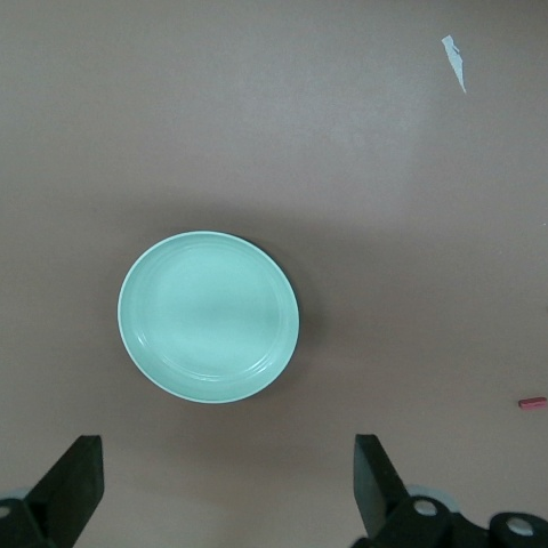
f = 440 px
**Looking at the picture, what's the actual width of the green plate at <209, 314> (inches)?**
About 7.7 inches.

